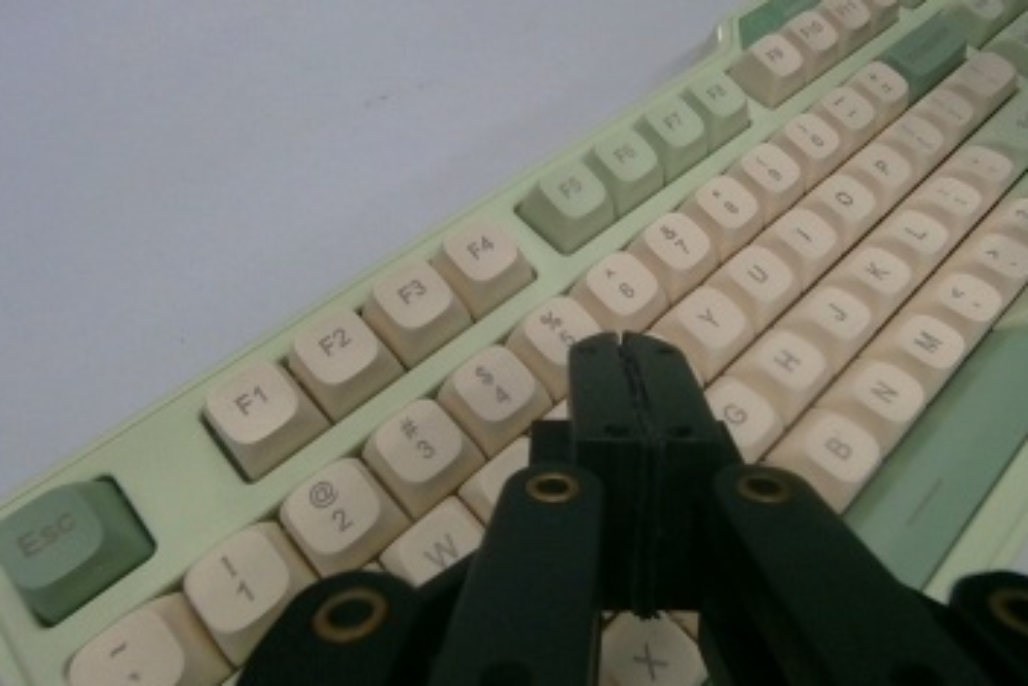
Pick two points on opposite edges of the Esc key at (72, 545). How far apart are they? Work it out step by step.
True span ≈ 1.9 cm
Edge pixels: (40, 498), (102, 590)
Span in pixels = √((102 − 40)² + (590 − 498)²) = 111 px
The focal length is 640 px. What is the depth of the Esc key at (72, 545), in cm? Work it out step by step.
Depth = focal length × true span / span in pixels = 640 × 1.9 / 111 = 11.0 cm
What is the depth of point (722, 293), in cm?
15.0
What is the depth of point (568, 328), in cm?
13.6
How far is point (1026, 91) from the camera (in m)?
0.196
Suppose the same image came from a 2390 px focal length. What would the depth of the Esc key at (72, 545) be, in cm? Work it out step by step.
Depth = focal length × true span / span in pixels = 2390 × 1.9 / 111 = 40.9 cm
